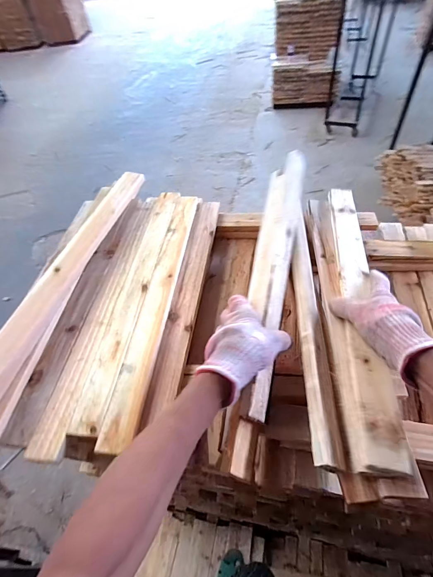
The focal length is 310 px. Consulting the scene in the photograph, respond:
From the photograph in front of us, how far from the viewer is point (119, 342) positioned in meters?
0.453

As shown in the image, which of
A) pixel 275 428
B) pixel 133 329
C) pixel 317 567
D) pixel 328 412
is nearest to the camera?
pixel 328 412

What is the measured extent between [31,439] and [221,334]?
0.263 meters

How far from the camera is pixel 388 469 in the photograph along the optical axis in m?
0.305

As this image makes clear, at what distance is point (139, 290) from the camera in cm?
51.1

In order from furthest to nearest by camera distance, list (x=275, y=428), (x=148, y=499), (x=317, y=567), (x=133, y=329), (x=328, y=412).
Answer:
(x=317, y=567) > (x=133, y=329) > (x=275, y=428) > (x=328, y=412) > (x=148, y=499)

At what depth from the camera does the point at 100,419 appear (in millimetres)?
388

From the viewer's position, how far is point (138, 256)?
1.838ft

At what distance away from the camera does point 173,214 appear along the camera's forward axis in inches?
24.82

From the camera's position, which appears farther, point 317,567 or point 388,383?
point 317,567

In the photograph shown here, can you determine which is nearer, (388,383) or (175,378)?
(388,383)

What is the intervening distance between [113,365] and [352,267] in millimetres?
380

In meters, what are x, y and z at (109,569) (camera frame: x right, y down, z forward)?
(-0.080, 0.211, 0.235)

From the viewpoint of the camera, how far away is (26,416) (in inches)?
15.69

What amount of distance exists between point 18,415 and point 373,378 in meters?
0.441

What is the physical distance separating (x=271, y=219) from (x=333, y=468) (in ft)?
1.168

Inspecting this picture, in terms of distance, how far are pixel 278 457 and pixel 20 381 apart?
34.9 centimetres

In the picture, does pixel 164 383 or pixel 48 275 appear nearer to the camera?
pixel 164 383

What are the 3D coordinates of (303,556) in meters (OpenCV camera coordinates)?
(0.287, 0.881, 1.032)

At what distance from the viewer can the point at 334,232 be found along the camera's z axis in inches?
21.19

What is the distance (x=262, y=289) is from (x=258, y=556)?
1.047 metres

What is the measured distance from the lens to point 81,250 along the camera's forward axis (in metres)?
0.524

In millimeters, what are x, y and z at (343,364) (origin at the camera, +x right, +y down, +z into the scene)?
(157, 95, 390)
